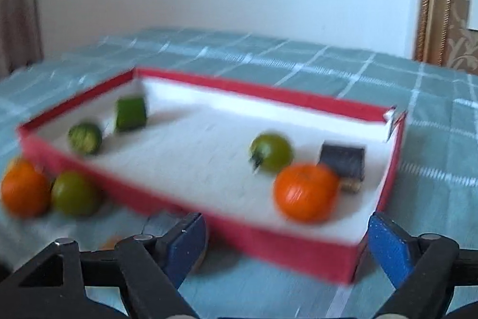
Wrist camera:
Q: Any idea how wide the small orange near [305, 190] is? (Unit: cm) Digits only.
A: 4.1
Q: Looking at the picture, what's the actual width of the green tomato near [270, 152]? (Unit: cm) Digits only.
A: 3.3
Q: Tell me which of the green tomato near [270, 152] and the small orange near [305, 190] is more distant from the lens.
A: green tomato
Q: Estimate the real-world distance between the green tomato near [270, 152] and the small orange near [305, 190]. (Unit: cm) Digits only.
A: 6.0
